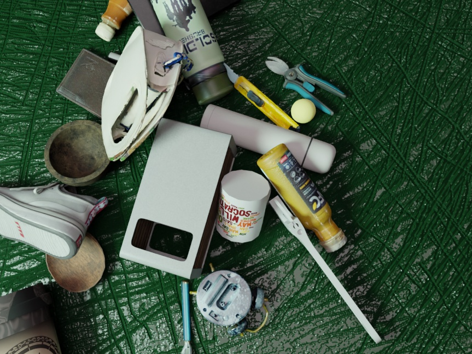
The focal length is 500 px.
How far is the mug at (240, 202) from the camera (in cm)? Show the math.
Edges: (242, 169), (242, 243)
True size across the view ≈ 11.8 cm
Apparent size = 243 - 169 = 74 px
Distance from the camera = focal length * true size / apparent size = 500 * 11.8 / 74 = 79.7 cm
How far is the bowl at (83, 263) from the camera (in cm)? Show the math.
Edges: (52, 277), (103, 251)
True size across the view ≈ 10.1 cm
Apparent size = sqrt((103 - 52)^2 + (277 - 251)^2) = 57 px
Distance from the camera = focal length * true size / apparent size = 500 * 10.1 / 57 = 88.6 cm
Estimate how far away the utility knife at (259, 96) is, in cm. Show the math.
Edges: (224, 64), (298, 130)
True size across the view ≈ 17.2 cm
Apparent size = sqrt((298 - 224)^2 + (130 - 64)^2) = 99 px
Distance from the camera = focal length * true size / apparent size = 500 * 17.2 / 99 = 86.9 cm
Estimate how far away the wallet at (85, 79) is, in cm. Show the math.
Edges: (104, 59), (77, 104)
True size across the view ≈ 9.7 cm
Apparent size = sqrt((104 - 77)^2 + (104 - 59)^2) = 52 px
Distance from the camera = focal length * true size / apparent size = 500 * 9.7 / 52 = 93.3 cm
